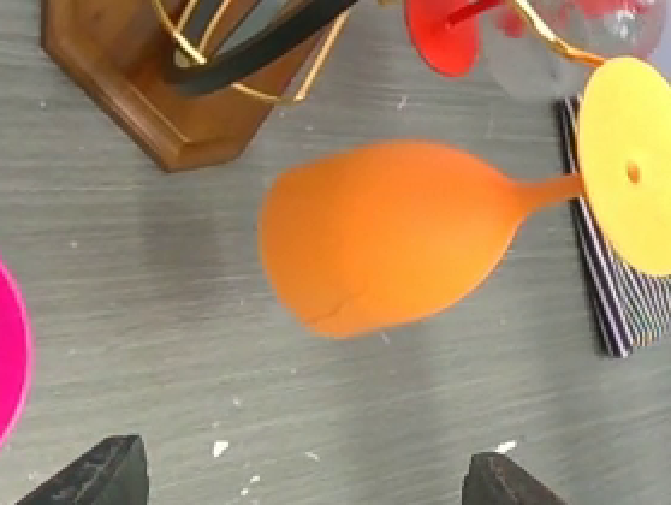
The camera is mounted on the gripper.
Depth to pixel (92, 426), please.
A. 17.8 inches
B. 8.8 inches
A.

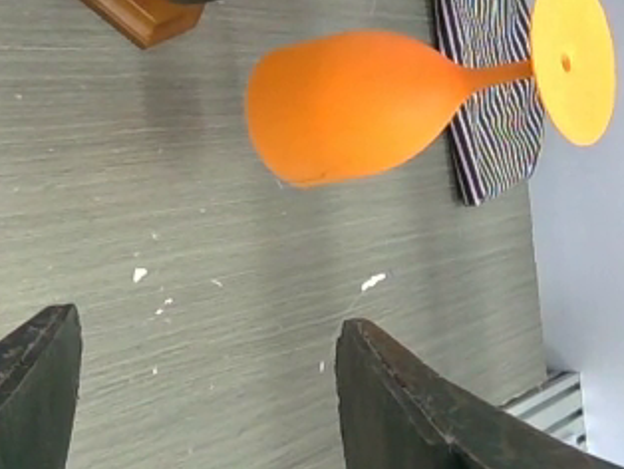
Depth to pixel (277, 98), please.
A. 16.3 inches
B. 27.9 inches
A.

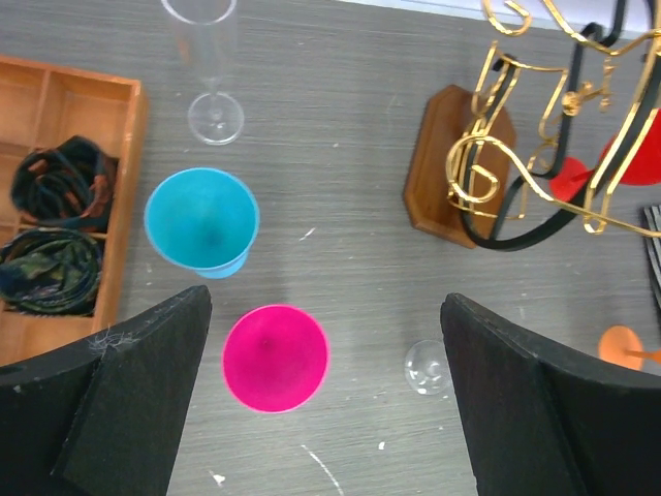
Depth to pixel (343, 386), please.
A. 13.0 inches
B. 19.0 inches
B.

